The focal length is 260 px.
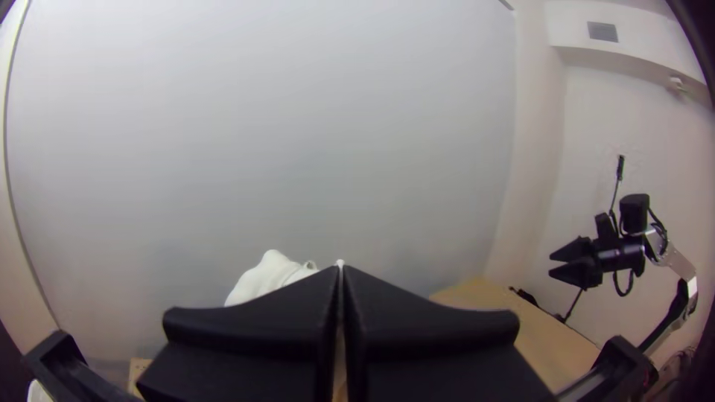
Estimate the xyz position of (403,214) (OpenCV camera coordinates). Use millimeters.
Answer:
(200, 25, 789)

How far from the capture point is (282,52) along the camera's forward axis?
1.626 feet

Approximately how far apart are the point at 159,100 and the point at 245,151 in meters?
0.24

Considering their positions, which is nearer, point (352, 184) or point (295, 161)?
point (295, 161)

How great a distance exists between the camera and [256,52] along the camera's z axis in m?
0.47

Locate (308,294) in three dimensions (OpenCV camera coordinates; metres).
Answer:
(-0.008, 0.024, 0.066)

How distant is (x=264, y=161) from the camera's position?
0.56m

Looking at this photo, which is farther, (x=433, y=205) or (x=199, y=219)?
(x=433, y=205)

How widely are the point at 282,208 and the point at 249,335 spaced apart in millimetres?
589

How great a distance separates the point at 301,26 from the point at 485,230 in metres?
1.10

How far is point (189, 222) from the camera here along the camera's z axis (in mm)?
521

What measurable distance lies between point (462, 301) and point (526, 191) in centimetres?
87.7

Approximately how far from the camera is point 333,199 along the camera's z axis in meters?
0.67

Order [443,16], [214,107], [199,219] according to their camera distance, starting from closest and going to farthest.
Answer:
1. [214,107]
2. [199,219]
3. [443,16]

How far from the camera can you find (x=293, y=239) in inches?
25.53

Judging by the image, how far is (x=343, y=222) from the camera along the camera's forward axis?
0.70 m

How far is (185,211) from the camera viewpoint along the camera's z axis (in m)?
0.51

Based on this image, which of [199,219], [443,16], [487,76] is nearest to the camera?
[199,219]

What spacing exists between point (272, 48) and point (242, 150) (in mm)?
244

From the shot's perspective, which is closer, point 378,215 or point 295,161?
point 295,161

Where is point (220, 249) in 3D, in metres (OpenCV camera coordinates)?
(-0.289, 0.104, 0.570)

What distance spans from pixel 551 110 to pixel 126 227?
2.09 m

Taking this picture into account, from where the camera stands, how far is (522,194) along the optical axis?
116.3 centimetres
